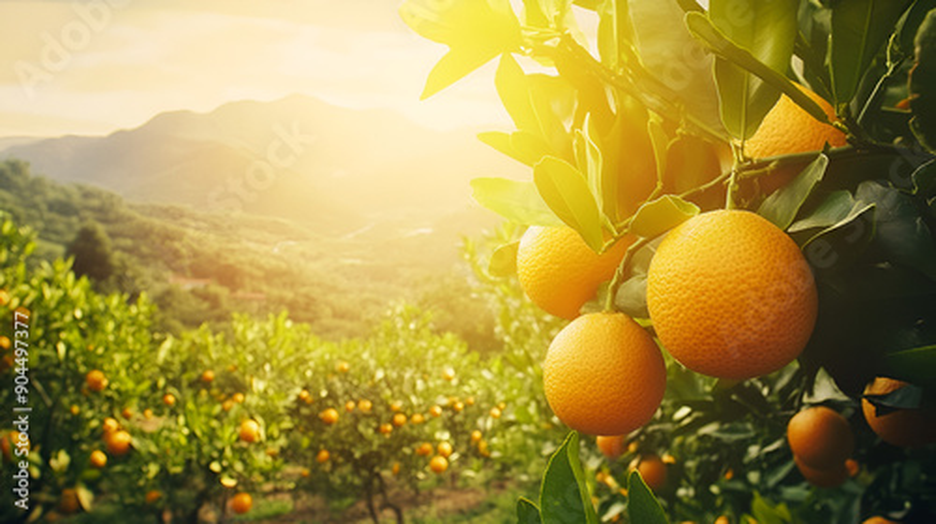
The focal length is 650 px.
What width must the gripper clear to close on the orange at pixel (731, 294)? Somewhere near 0.076m.
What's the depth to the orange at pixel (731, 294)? Depth: 0.301m.
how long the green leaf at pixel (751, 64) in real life I'd say 0.079m.
